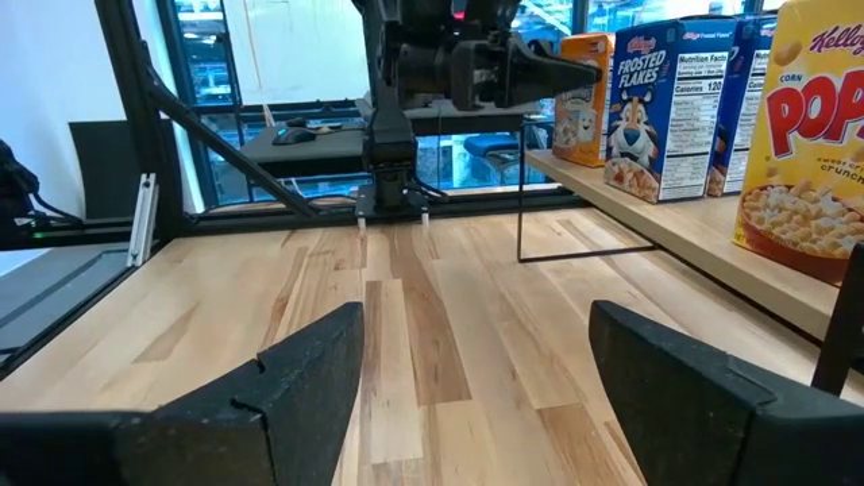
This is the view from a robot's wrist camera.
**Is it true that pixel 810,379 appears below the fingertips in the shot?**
yes

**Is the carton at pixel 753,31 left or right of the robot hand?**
right

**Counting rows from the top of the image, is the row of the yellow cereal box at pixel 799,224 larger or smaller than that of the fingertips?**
smaller

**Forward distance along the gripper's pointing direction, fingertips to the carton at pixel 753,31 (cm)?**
roughly 22.1 centimeters

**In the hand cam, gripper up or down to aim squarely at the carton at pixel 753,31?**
up

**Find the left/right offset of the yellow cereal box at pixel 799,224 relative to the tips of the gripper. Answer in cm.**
right by 15.8 centimeters

